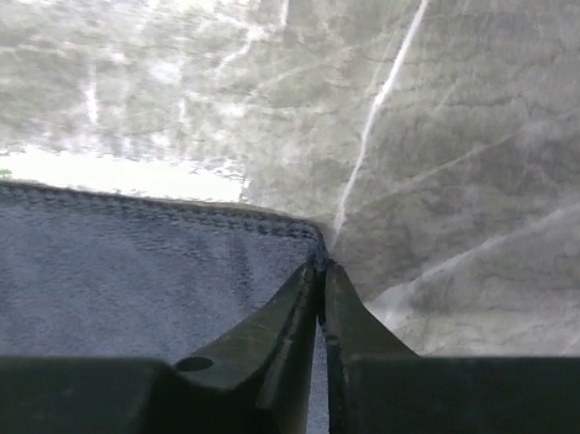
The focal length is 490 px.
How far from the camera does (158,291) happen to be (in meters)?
0.16

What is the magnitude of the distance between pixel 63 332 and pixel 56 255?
3.0cm

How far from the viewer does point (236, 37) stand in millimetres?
126

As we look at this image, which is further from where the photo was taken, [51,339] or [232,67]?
[51,339]

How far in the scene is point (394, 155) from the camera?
13.4cm

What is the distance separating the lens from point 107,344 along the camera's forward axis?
0.566 ft

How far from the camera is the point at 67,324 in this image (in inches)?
6.73

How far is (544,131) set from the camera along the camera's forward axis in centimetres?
12.5

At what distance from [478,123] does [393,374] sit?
0.360 ft

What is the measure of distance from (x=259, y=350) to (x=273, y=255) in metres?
0.07

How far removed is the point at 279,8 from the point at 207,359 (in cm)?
8.7

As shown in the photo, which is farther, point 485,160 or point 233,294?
point 233,294

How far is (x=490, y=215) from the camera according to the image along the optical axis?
13.7cm

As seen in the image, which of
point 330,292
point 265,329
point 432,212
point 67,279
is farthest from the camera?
point 67,279

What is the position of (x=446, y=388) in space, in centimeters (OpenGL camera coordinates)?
(1.0, -1.2, -3.2)

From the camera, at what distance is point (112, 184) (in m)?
0.15

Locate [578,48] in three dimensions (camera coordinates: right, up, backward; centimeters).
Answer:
(7.3, 4.3, -11.6)
